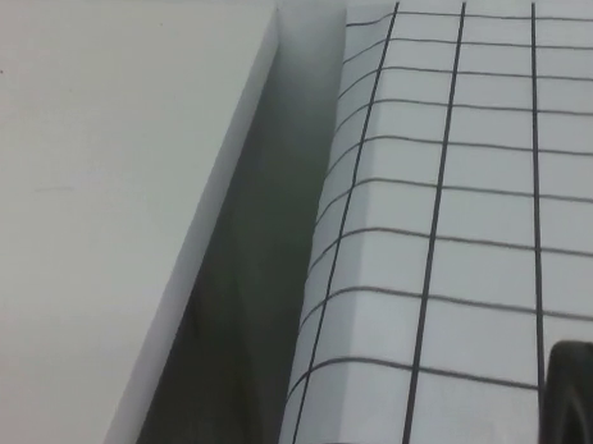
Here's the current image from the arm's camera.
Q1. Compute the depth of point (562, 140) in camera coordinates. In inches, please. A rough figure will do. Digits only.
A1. 17

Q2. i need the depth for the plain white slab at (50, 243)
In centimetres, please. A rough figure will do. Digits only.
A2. 39

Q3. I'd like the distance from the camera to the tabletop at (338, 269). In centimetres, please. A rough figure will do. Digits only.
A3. 37

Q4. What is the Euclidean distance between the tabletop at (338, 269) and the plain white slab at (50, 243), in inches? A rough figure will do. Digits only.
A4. 6

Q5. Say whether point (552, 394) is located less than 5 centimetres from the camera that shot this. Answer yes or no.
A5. No.

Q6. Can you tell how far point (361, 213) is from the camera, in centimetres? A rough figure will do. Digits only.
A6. 39

